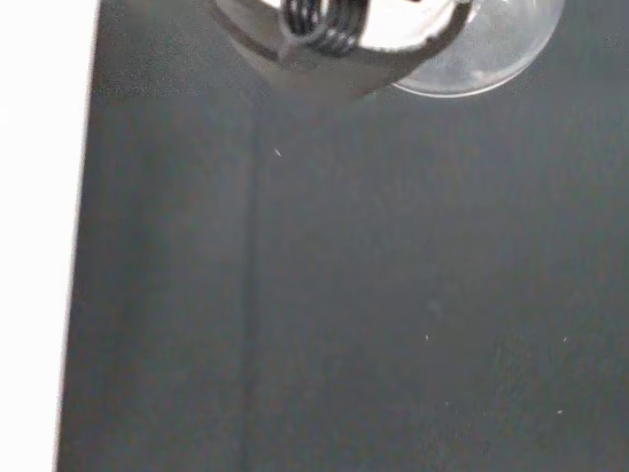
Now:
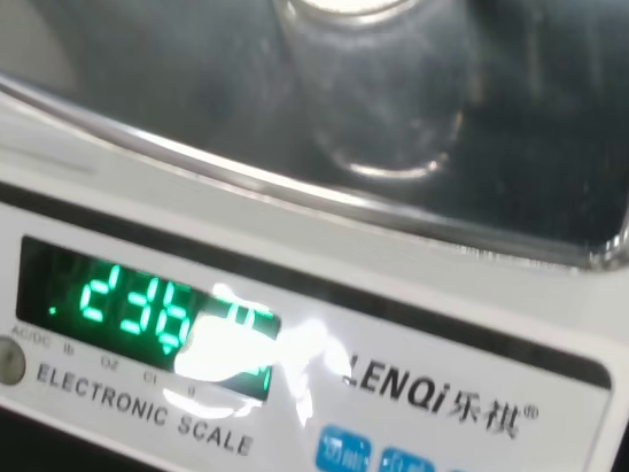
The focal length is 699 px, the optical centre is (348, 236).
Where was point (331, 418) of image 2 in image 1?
out of view
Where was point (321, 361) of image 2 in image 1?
out of view
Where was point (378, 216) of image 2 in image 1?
out of view
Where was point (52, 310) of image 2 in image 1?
out of view
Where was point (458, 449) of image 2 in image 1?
out of view
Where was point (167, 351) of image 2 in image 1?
out of view
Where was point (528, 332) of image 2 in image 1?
out of view
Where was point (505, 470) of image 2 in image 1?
out of view
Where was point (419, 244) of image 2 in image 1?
out of view
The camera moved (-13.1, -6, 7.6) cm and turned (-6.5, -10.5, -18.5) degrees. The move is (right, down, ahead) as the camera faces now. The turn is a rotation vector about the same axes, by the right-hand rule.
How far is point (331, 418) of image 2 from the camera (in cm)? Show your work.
Same point in image 1: out of view, so can't triangulate
Depth ≈ 17.3 cm
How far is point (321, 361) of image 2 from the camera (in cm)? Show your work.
Same point in image 1: out of view, so can't triangulate
Depth ≈ 17.1 cm
